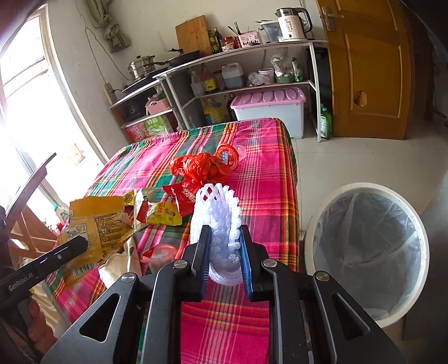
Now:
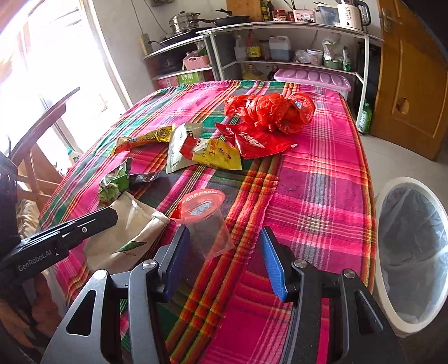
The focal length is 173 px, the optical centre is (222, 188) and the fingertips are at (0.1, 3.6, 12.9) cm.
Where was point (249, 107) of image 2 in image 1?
[185, 168]
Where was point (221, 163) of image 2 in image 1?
[166, 222]
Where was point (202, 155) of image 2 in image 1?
[152, 218]
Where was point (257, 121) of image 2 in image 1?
[192, 179]
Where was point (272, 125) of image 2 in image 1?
[203, 181]
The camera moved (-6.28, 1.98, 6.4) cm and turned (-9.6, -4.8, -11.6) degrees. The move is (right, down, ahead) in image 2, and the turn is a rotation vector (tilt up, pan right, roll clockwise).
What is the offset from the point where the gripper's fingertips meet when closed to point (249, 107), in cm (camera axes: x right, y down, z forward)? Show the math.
Same point in image 1: (185, 168)
Lens distortion: too large to triangulate
Depth ≈ 21.2 cm
Right of the camera ≈ 3.6 cm
Down from the camera ≈ -10.9 cm
From the fingertips = (right, down, depth) - fingertips = (3.6, -10.9, 21.2) - (0.1, 3.6, 12.9) = (3.5, -14.5, 8.3) cm
Would closing now pinch that exact spot? no
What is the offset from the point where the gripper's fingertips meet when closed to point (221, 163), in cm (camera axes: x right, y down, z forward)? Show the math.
Same point in image 1: (166, 222)
Lens distortion: too large to triangulate
Depth ≈ 18.2 cm
Right of the camera = (x - centre x) × depth / focal length = (221 - 222) × 18.2 / 173 = -0.1 cm
Down from the camera = (y - centre y) × depth / focal length = (163 - 188) × 18.2 / 173 = -2.6 cm
From the fingertips = (right, down, depth) - fingertips = (-0.1, -2.6, 18.2) - (0.1, 3.6, 12.9) = (-0.2, -6.2, 5.3) cm
Would closing now pinch that exact spot? no
